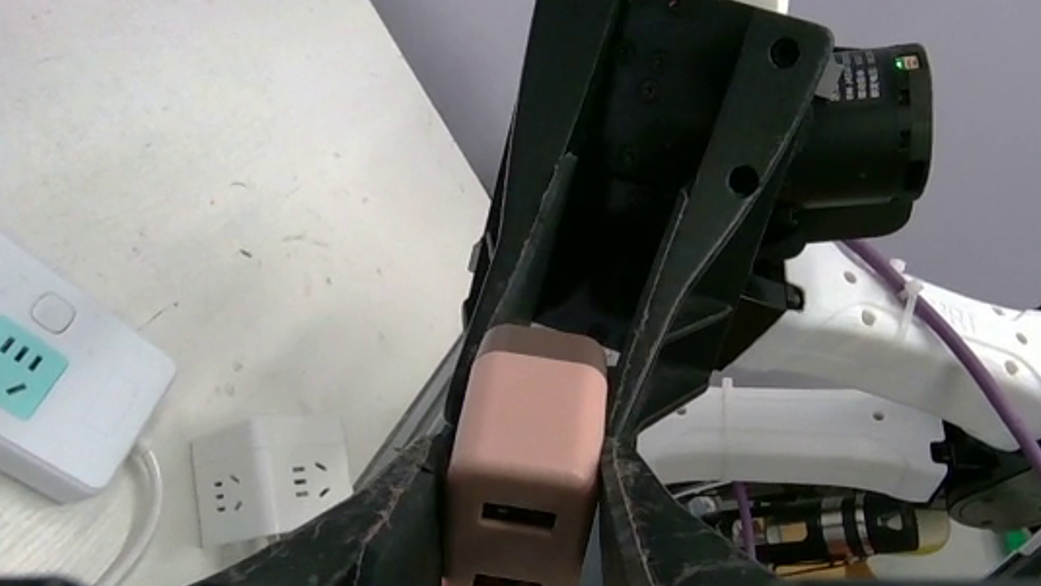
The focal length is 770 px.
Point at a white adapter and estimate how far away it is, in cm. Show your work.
Location: (269, 474)
Opposite edges: (197, 488), (347, 463)
Span in the image = sqrt((347 - 197)**2 + (488 - 463)**2) = 152 px
Physical span ~ 7.7 cm
Depth = focal length * physical span / span in the image = 770 * 7.7 / 152 = 39.0 cm
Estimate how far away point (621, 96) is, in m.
0.21
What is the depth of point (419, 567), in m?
0.12
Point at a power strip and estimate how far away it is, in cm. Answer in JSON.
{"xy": [53, 390], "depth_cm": 32.8}
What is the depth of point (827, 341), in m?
0.36
